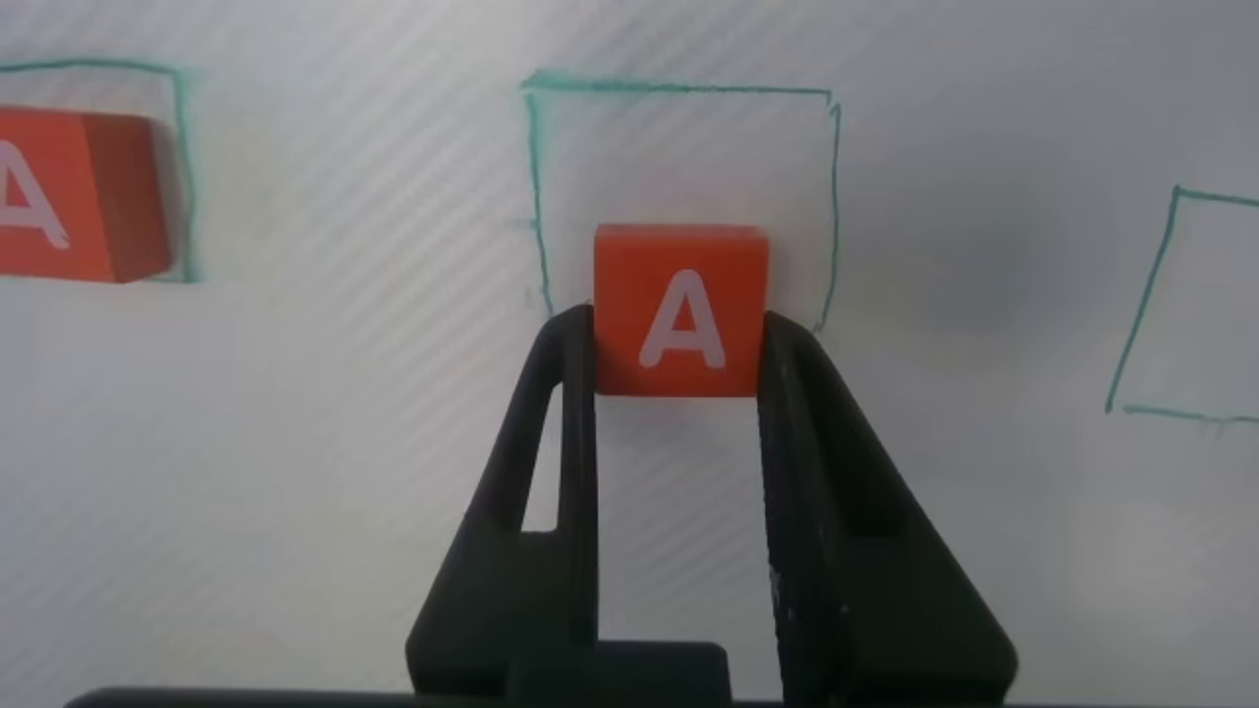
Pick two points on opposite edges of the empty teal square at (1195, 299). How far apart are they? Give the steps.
True span ≈ 4.6 cm
Edge pixels: (1181, 417), (1208, 194)
Apparent span = sqrt((1208 - 1181)^2 + (417 - 194)^2) = 225 px
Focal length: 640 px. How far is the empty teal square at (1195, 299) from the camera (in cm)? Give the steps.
Distance from the camera = focal length * true span / apparent span = 640 * 4.6 / 225 = 13.1 cm
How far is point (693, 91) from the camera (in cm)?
11.6
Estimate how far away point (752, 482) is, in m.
0.142
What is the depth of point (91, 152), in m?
0.109
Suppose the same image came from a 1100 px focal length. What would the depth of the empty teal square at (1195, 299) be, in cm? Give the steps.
Distance from the camera = focal length * true span / apparent span = 1100 * 4.6 / 225 = 22.5 cm
